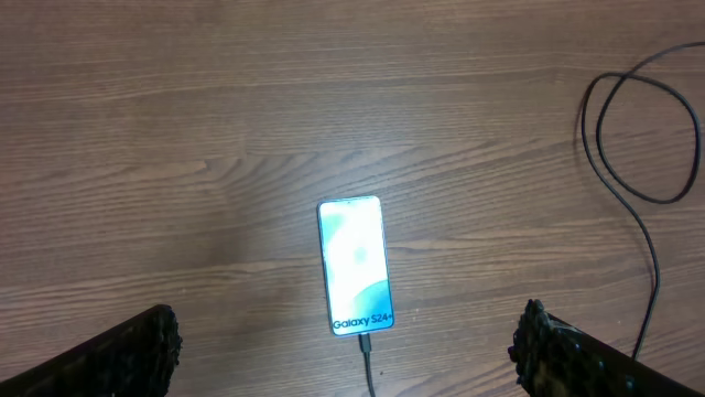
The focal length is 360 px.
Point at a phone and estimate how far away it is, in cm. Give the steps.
Position in the image: (354, 249)
Endpoints: (347, 198), (363, 332)
Apparent size = √((363 - 347)² + (332 - 198)²) = 135 px
Physical size ≈ 15.8 cm
Depth = focal length × physical size / apparent size = 360 × 15.8 / 135 = 42.1 cm
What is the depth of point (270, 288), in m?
0.415
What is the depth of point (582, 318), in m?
0.474
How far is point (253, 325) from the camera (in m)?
0.408
